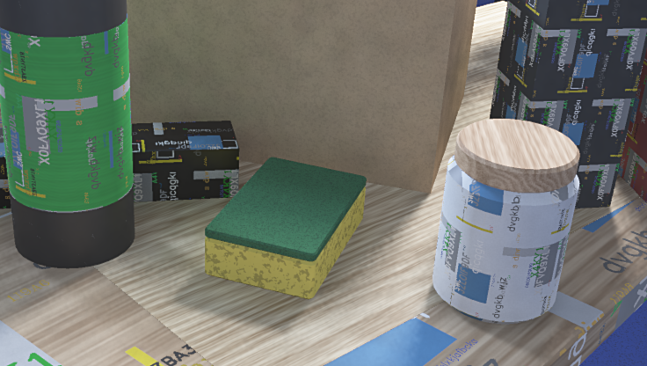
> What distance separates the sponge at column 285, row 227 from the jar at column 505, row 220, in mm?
138 millimetres
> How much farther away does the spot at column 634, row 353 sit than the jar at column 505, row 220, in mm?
1226 millimetres
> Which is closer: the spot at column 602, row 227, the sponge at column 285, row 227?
the sponge at column 285, row 227
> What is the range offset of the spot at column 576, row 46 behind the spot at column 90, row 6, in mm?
113 millimetres
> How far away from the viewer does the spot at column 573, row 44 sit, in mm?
649 millimetres
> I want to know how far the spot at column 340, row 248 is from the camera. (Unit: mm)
634 millimetres
